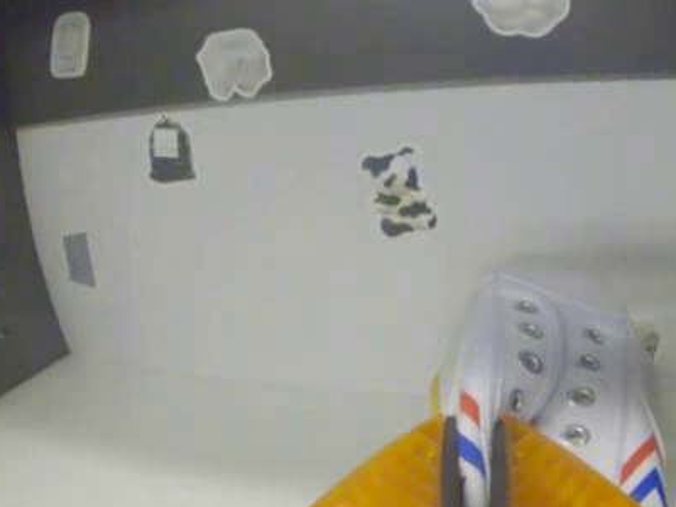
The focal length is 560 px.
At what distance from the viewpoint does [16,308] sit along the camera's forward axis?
1.230 feet

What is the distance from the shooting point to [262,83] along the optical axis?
297mm

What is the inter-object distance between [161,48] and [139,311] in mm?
209

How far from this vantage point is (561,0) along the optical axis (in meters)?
0.233

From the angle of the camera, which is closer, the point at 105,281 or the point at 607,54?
the point at 607,54

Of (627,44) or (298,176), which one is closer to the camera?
(627,44)

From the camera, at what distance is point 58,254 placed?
0.394 metres

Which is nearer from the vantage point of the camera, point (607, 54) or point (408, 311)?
point (607, 54)

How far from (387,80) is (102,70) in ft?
0.657

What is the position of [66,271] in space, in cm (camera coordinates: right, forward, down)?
(-21.9, 39.7, 2.2)

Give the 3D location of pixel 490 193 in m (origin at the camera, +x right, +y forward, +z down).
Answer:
(0.082, 0.281, -0.036)

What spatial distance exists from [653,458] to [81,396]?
14.80 inches

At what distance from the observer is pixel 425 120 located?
0.278m

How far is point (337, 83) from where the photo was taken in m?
0.285

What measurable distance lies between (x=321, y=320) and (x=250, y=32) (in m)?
0.201

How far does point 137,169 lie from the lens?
343mm

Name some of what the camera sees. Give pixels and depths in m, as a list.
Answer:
- shoe (558,381): 0.155 m

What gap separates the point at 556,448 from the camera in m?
0.120
